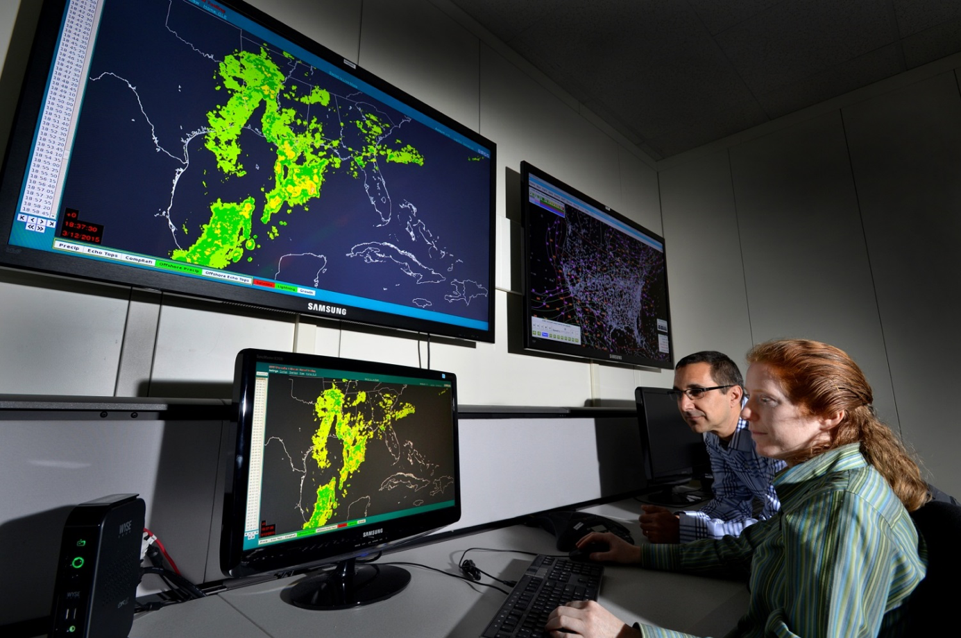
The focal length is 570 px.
approx. length of the monitor stand at [349, 586] (millimeters) = 188
depth of the desktop computer monitor at [336, 471] (millimeters) = 866
sensor-to-monitor stand at [349, 586] distance (millimeters) = 882
